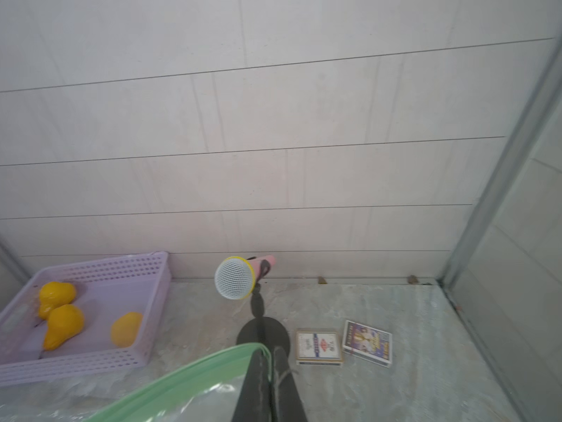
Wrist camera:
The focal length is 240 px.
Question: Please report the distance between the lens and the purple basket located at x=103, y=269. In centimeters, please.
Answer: 60.2

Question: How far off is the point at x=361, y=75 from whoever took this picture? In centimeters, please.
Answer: 41.6

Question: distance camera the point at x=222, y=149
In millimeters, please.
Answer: 471

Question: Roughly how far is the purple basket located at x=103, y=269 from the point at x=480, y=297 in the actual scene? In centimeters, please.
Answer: 89.6

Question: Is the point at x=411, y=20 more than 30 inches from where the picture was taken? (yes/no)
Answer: No.

